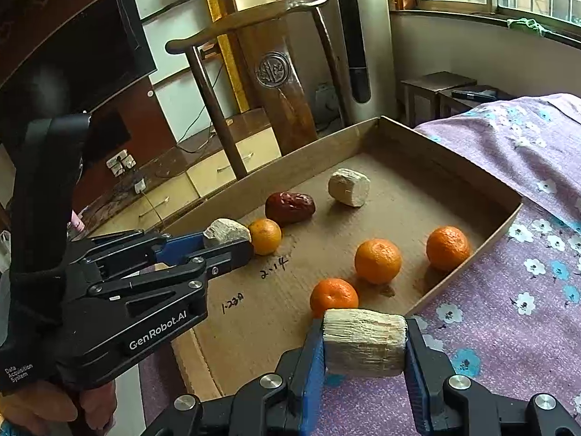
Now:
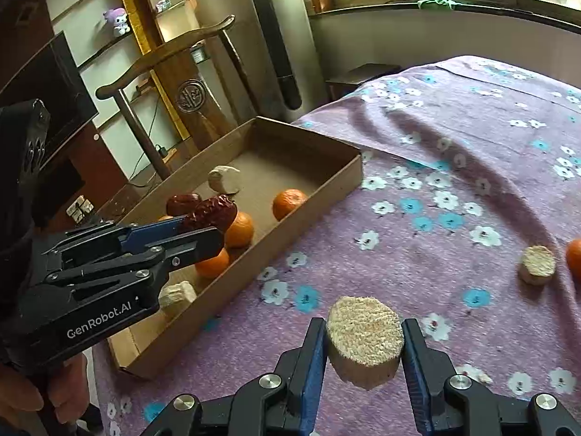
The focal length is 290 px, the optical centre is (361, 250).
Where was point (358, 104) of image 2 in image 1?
[487, 129]
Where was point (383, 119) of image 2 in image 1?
[514, 154]
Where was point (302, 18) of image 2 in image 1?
[383, 12]
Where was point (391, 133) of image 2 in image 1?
[526, 175]
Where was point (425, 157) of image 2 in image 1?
[563, 213]
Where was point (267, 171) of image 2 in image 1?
[397, 187]
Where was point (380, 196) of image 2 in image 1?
[530, 252]
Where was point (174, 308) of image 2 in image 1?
hidden
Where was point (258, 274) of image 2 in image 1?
hidden
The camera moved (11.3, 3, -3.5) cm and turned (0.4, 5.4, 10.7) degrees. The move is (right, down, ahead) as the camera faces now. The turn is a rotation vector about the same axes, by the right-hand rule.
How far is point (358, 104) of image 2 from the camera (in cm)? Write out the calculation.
Match in image 1: (487, 129)
Lens distortion: too large to triangulate
Depth by eye ≈ 41.1 cm
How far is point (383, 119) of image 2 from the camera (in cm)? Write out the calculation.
Match in image 1: (514, 154)
Lens distortion: too large to triangulate
Depth by eye ≈ 38.7 cm
